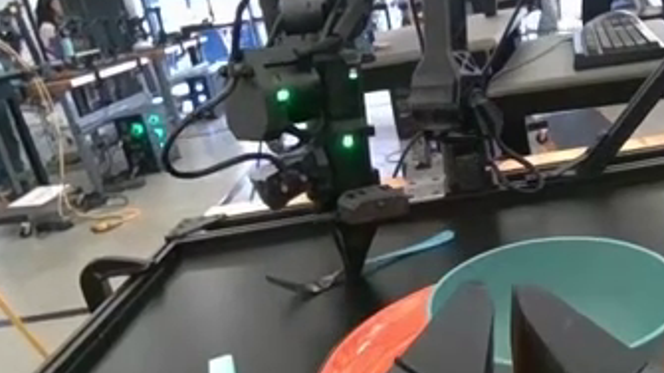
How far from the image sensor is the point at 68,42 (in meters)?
4.282

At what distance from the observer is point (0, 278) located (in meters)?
3.307

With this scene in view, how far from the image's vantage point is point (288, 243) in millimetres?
753

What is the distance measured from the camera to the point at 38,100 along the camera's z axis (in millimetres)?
4030

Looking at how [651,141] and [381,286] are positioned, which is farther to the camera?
[651,141]

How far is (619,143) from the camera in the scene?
69.3 cm

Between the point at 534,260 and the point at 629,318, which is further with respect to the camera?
the point at 534,260

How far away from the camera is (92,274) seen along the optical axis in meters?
0.738

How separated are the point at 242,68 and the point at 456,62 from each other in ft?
0.894

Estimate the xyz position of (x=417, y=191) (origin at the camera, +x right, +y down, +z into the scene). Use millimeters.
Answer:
(105, 6, 773)

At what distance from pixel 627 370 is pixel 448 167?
696mm

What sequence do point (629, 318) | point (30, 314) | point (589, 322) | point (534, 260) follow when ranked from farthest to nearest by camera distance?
point (30, 314), point (534, 260), point (629, 318), point (589, 322)

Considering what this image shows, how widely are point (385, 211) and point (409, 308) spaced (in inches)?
3.71

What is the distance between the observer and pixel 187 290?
2.274 feet

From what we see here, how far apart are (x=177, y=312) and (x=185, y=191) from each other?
3.447 metres

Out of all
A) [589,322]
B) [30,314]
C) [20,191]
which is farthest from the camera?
[20,191]

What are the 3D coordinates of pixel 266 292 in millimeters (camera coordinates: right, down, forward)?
(-60, 103, 640)

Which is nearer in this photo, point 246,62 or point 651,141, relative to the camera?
point 246,62

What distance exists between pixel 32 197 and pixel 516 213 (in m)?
3.826

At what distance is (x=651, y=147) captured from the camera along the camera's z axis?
735 mm

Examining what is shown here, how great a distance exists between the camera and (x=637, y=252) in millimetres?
367

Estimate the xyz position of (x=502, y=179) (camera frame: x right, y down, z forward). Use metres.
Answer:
(0.200, -0.008, 0.731)

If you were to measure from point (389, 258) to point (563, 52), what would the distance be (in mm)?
752
